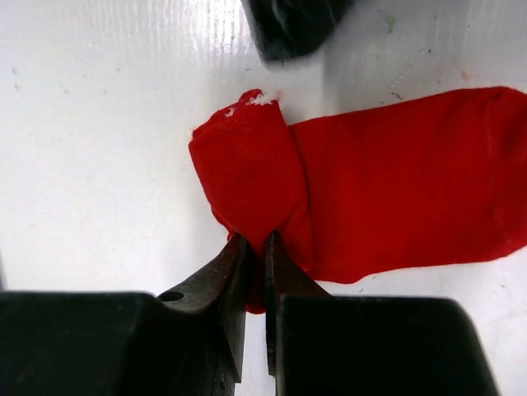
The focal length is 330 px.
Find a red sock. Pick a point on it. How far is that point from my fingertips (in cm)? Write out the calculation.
Where the fingertips would meet: pixel (258, 236), depth ≈ 14.9 cm
Red sock: pixel (416, 183), depth ≈ 13.8 cm
Ahead = object depth - fingertip depth = 13.8 - 14.9 = -1.1 cm
Right of the fingertips ≈ 6.8 cm
Down from the fingertips ≈ -2.4 cm
Distance = sqrt(ahead^2 + right^2 + down^2) = sqrt((-1.1)^2 + 6.8^2 + (-2.4)^2) = 7.3 cm
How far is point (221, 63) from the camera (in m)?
0.148
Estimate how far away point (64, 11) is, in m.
0.152
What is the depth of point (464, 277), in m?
0.160
